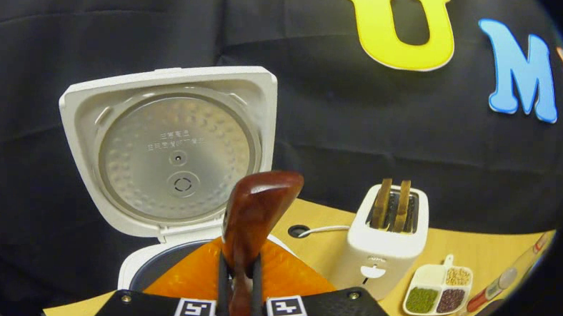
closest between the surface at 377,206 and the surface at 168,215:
surface at 168,215
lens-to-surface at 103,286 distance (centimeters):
64.6
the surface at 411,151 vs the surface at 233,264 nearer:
surface at 233,264
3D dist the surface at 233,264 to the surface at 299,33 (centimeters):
76.4
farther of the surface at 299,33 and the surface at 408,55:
surface at 299,33
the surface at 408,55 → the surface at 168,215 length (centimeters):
71.0
